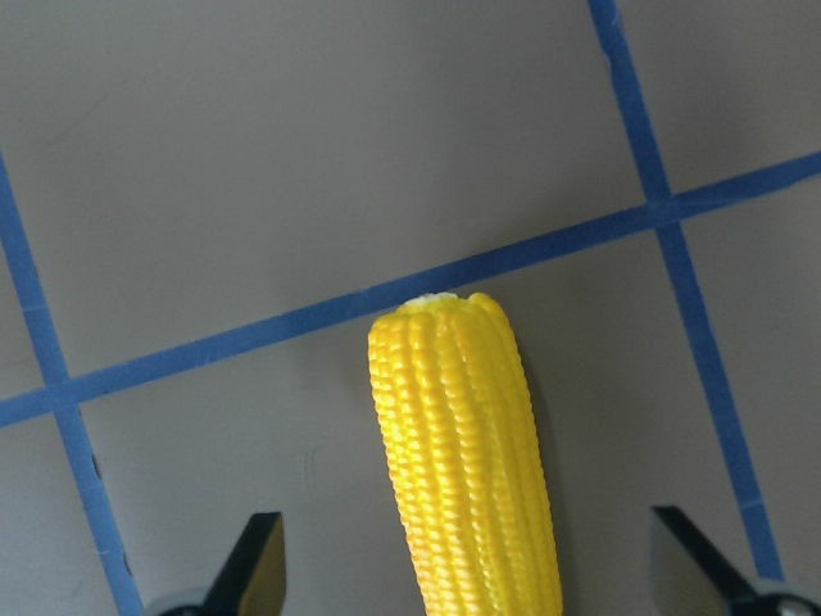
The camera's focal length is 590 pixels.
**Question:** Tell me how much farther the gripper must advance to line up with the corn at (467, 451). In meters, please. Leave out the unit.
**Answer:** 0.026

